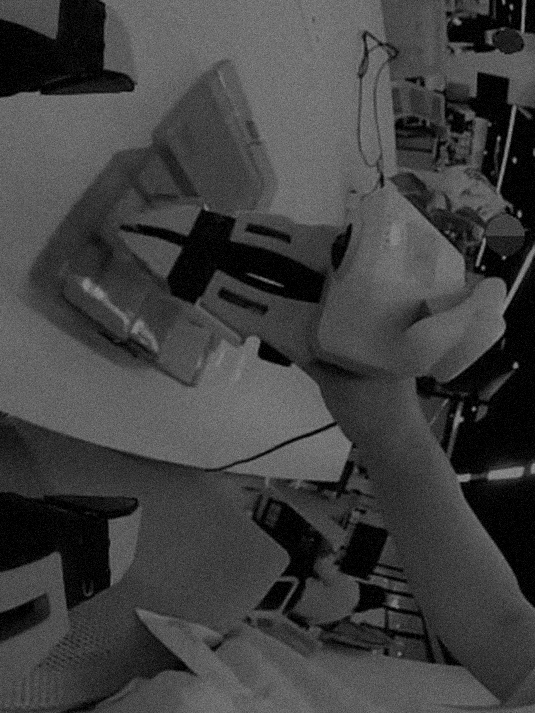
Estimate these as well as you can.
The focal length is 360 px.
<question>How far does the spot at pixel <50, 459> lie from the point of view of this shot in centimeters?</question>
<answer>23.4</answer>
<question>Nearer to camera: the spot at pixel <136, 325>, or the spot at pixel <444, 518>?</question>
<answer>spot at pixel <444, 518></answer>
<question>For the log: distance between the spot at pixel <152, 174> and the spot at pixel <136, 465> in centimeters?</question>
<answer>27.1</answer>
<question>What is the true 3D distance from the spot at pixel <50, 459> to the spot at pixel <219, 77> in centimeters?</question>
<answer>33.3</answer>
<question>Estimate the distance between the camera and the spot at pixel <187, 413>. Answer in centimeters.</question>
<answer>38.3</answer>
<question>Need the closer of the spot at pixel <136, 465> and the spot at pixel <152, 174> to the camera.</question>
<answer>spot at pixel <152, 174></answer>
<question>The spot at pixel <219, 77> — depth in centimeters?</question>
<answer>22.3</answer>
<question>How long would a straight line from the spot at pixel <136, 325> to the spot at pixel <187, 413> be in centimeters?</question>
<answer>13.7</answer>
